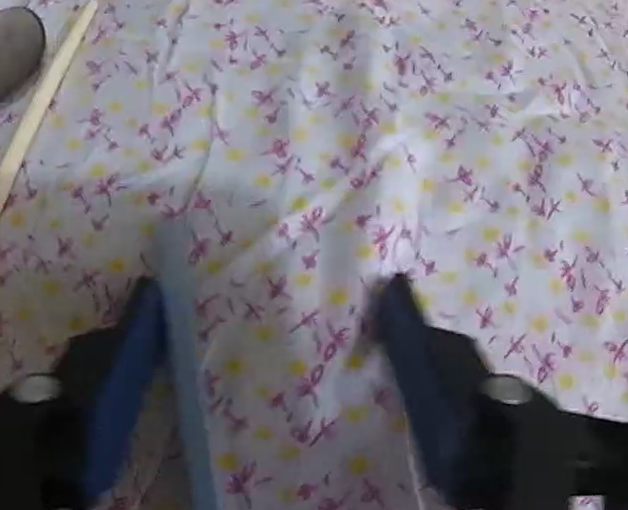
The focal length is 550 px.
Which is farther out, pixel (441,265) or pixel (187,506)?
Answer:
pixel (441,265)
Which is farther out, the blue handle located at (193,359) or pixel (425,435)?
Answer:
the blue handle located at (193,359)
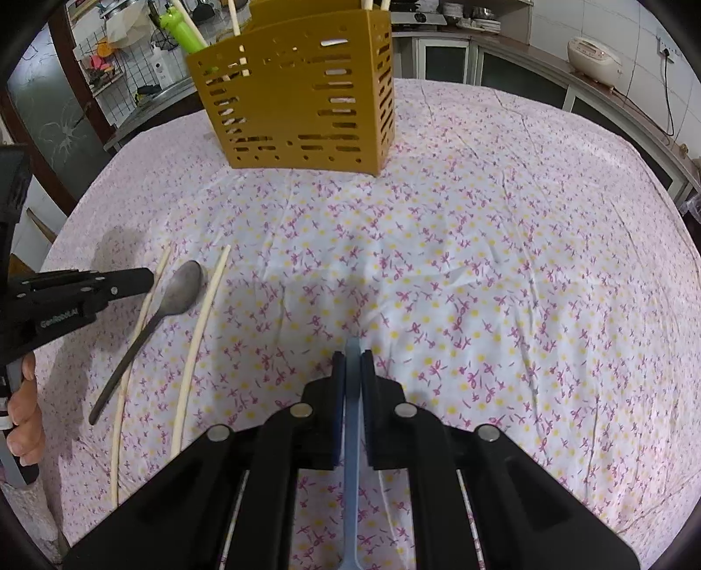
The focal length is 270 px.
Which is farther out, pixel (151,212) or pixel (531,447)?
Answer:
pixel (151,212)
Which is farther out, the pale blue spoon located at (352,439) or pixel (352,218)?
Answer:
pixel (352,218)
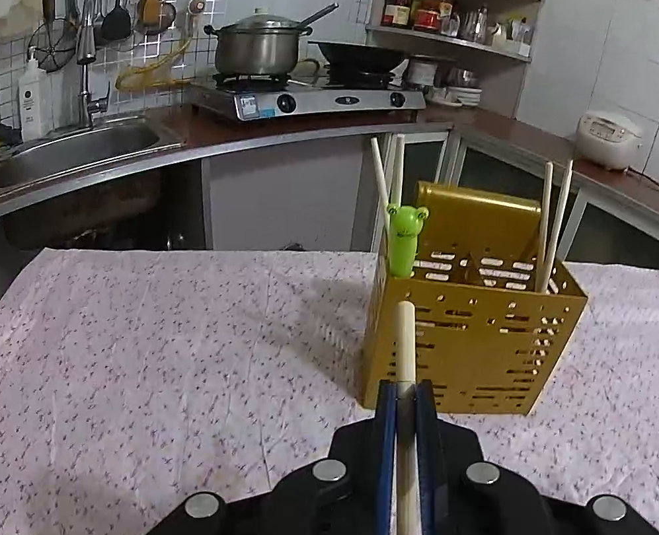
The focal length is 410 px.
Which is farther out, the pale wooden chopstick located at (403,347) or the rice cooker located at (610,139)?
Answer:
the rice cooker
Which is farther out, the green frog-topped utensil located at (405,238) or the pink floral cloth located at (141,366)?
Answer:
the pink floral cloth
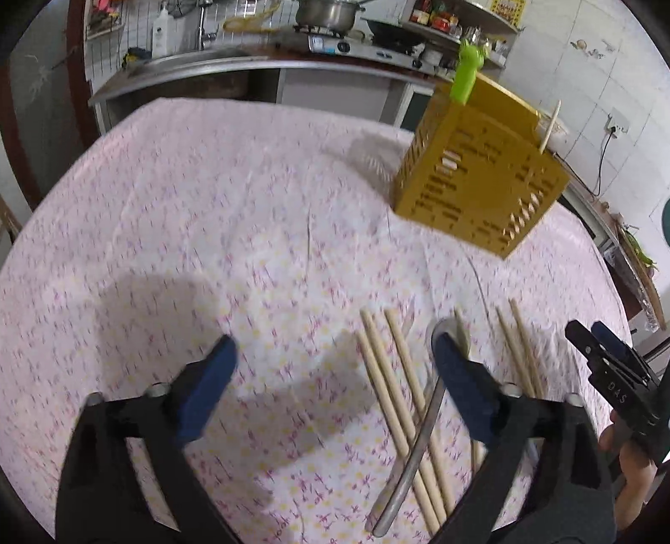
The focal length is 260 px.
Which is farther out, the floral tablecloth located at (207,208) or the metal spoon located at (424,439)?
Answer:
the floral tablecloth
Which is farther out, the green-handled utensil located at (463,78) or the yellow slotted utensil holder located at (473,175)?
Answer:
the yellow slotted utensil holder
